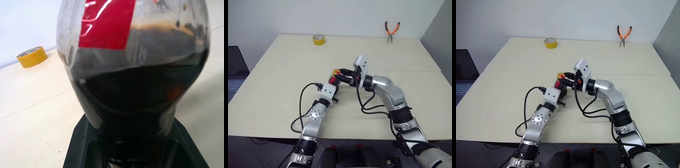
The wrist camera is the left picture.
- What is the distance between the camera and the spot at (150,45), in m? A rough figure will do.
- 0.10 m, roughly.
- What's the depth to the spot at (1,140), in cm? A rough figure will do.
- About 19 cm.
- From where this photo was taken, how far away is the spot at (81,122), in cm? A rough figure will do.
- Roughly 7 cm.
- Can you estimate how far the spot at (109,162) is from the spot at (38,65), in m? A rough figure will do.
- My estimate is 0.45 m.
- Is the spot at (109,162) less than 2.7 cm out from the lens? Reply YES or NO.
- NO
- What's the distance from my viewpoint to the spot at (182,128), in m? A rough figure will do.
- Looks like 0.07 m.
